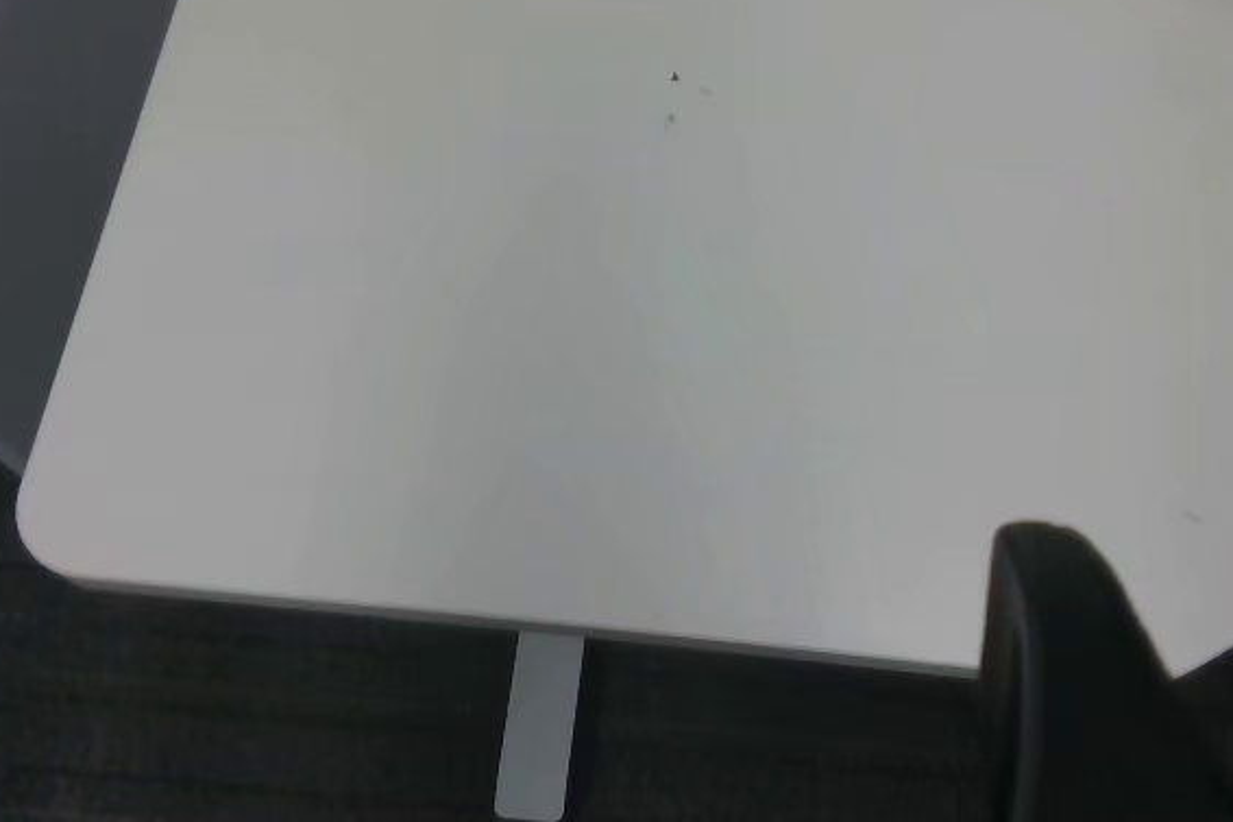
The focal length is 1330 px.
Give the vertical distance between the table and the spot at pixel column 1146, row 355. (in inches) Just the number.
0.0
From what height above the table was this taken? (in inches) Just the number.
18.5
